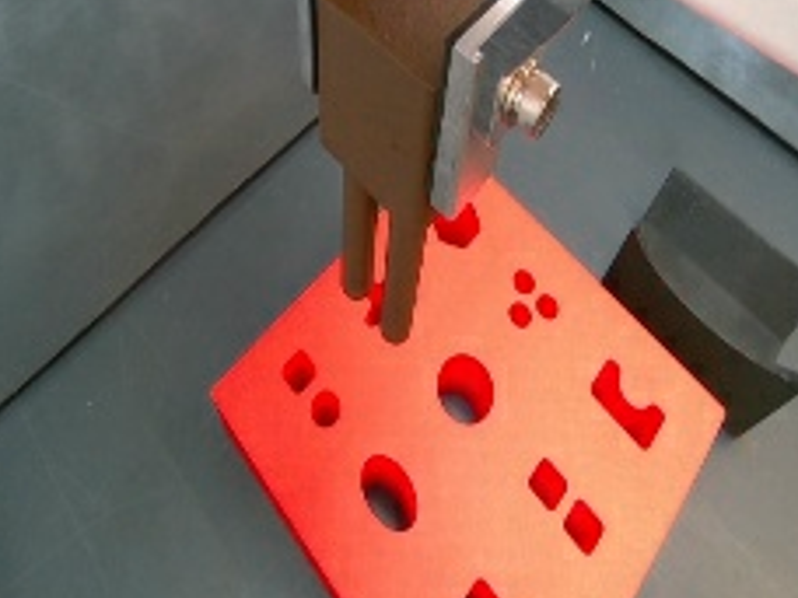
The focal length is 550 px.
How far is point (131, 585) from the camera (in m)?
0.34
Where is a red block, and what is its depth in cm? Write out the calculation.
Location: (449, 442)
Opposite edges: (333, 593), (624, 310)
Apparent size = sqrt((624 - 333)**2 + (593 - 310)**2) = 406 px
Actual size ~ 23.3 cm
Depth = focal length * actual size / apparent size = 550 * 23.3 / 406 = 31.6 cm
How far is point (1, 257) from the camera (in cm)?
37.1
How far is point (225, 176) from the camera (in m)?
0.45
